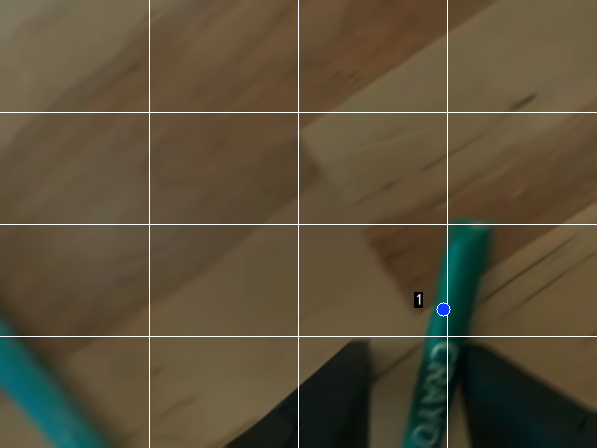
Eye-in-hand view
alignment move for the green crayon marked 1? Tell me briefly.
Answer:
The offset is 0.1 inches right and 0.6 inches up.
